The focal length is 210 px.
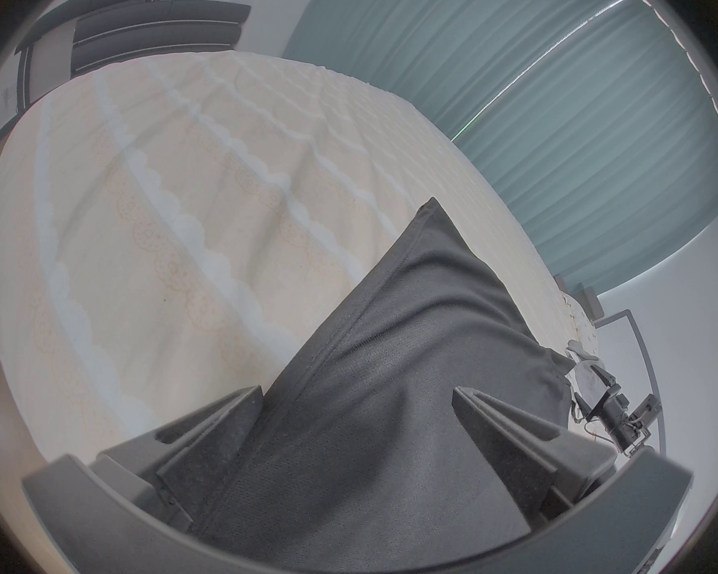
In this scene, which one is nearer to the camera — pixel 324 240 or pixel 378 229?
pixel 324 240

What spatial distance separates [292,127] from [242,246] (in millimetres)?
180

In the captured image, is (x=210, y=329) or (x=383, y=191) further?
(x=383, y=191)

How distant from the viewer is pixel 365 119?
33.9 cm

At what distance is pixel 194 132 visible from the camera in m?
0.123

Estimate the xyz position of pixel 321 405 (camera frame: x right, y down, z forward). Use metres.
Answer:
(-0.019, 0.060, 0.095)

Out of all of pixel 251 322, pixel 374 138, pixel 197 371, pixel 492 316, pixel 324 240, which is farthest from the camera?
pixel 374 138

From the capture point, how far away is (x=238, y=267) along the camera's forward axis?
0.107 meters

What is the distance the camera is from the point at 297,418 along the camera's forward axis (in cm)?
8.8

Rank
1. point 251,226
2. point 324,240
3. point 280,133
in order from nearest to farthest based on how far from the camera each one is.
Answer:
point 251,226 < point 324,240 < point 280,133

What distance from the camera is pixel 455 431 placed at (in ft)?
0.429

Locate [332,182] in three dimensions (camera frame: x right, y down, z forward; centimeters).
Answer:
(-2.5, -9.9, 18.6)

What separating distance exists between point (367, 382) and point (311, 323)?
0.047m

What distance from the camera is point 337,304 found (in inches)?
5.28

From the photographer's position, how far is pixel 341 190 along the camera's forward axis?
0.188 metres

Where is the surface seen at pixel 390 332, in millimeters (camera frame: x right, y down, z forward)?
(21, 31, 137)

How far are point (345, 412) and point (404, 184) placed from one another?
0.279 metres

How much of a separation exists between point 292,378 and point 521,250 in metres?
0.847

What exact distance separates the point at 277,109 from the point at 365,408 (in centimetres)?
32.1

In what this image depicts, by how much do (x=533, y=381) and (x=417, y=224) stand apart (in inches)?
11.43

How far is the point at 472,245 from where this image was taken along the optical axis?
0.317 m

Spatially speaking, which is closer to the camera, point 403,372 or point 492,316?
point 403,372

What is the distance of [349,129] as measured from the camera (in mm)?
269
